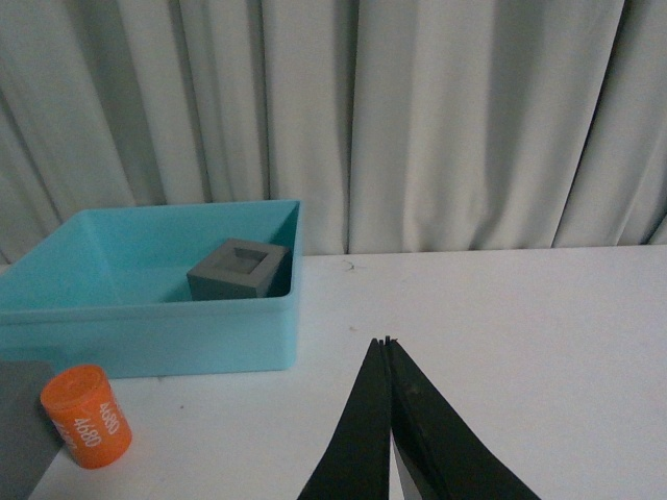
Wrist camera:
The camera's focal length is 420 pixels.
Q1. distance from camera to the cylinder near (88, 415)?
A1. 32.0 centimeters.

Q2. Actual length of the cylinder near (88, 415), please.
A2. 8.9 centimeters.

